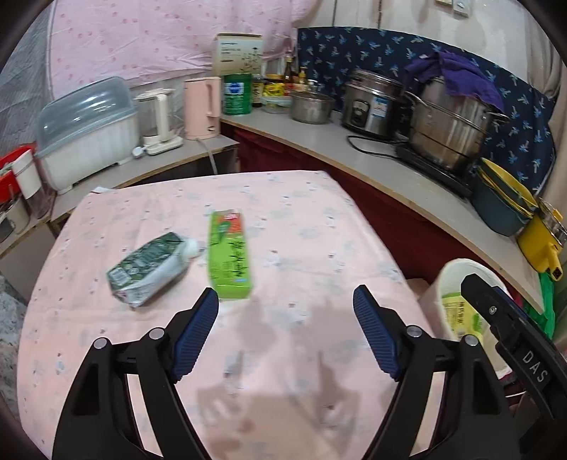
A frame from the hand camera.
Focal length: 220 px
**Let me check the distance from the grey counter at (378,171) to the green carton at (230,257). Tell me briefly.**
approx 42.3 cm

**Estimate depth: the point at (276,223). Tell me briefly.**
That's 36.9 cm.

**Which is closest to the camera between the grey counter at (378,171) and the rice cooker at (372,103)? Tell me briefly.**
Closer: the grey counter

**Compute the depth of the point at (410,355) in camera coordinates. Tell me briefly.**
Depth: 5.9 cm.

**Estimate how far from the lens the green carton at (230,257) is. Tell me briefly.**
28.2 cm from the camera.

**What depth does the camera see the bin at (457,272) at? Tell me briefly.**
About 32.5 cm.

